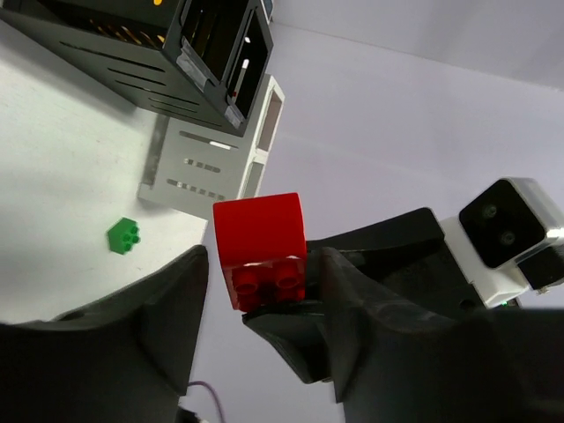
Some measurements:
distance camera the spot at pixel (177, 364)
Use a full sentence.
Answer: The photo places the spot at pixel (177, 364) at a depth of 10.7 centimeters.
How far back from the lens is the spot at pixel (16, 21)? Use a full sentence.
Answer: The depth of the spot at pixel (16, 21) is 21.7 centimeters.
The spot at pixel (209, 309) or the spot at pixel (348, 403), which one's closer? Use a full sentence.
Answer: In the comparison between the spot at pixel (348, 403) and the spot at pixel (209, 309), the closer to the camera is the spot at pixel (348, 403).
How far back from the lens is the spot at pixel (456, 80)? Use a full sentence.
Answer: Relative to the camera, the spot at pixel (456, 80) sits at a depth of 74.2 centimeters.
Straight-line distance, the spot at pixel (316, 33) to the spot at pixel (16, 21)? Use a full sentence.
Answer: The real-world distance between the spot at pixel (316, 33) and the spot at pixel (16, 21) is approximately 68.3 centimeters.
